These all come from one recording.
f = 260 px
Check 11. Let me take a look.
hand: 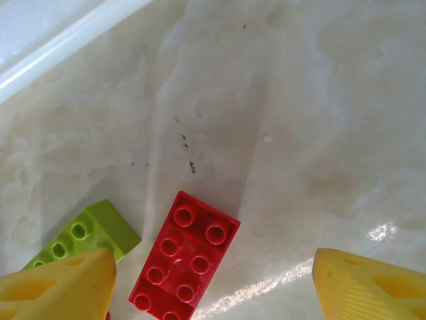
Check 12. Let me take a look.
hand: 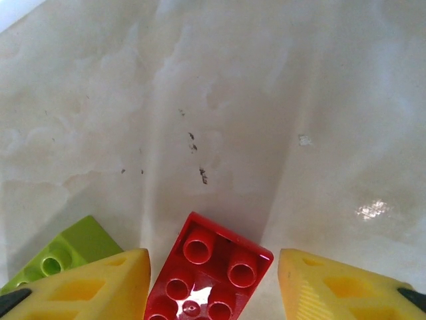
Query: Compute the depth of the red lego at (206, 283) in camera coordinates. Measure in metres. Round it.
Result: 0.09 metres
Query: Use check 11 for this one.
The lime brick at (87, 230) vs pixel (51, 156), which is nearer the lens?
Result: the lime brick at (87, 230)
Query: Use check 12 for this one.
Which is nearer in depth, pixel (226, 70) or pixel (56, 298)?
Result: pixel (56, 298)
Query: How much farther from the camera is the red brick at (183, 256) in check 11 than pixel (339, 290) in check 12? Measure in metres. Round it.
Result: 0.05 metres
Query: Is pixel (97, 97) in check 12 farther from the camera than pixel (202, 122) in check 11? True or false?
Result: false
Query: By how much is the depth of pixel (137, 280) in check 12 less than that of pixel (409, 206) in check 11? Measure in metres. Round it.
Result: 0.04 metres
